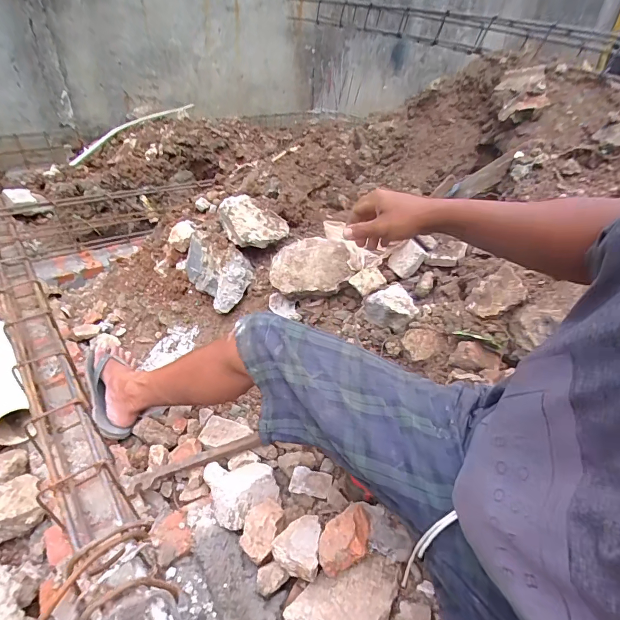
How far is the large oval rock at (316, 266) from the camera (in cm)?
96.7
